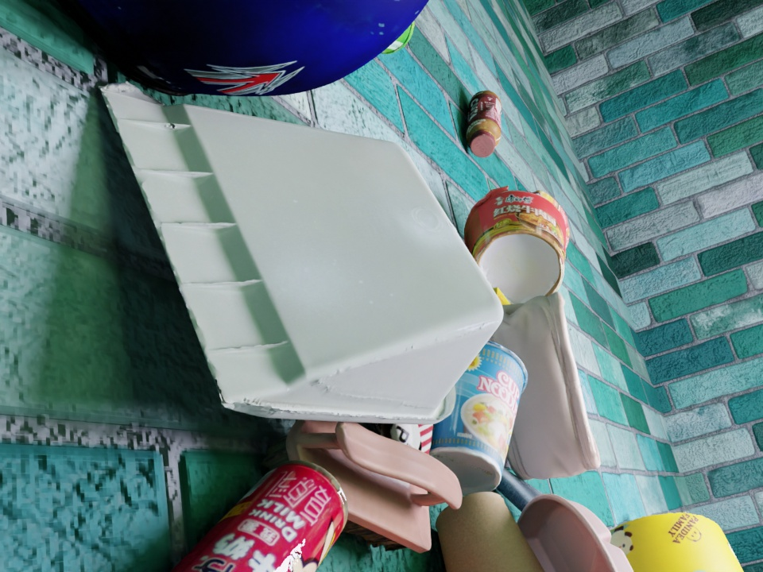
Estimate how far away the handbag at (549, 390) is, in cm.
84.3
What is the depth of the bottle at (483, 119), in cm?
121.6
